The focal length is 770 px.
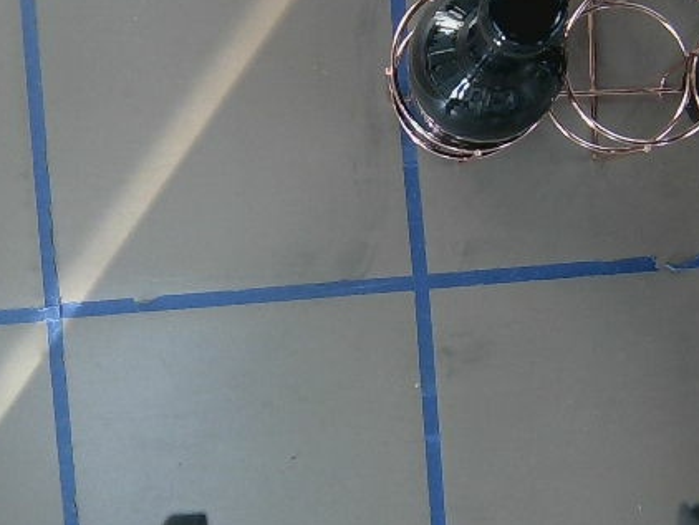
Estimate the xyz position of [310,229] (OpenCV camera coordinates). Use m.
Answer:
(-0.025, -0.022, 0.502)

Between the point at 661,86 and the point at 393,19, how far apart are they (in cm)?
17.8

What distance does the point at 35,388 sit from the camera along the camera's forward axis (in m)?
0.521

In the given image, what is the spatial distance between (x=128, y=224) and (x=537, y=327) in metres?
0.276

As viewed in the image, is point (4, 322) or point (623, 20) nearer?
point (623, 20)

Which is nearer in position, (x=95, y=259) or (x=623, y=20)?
(x=623, y=20)

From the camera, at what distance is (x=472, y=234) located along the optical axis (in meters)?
0.495

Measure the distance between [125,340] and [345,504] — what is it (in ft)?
0.595

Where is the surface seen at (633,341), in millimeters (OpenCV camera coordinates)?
(185, 52, 492)

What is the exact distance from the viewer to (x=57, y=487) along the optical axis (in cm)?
52.4

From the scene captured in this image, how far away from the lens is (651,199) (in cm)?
48.5

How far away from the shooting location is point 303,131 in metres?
0.499

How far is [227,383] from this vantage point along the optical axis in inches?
20.17

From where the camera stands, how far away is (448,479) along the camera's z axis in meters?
0.506

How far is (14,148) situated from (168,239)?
4.64 inches

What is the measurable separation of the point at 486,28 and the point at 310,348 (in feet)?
0.976

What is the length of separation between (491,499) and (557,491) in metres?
0.044

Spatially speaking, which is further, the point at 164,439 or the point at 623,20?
the point at 164,439

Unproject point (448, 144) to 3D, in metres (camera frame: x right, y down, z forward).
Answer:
(0.051, -0.061, 0.393)

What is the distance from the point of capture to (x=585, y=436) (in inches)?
19.59

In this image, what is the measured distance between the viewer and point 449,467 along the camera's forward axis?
50.5cm
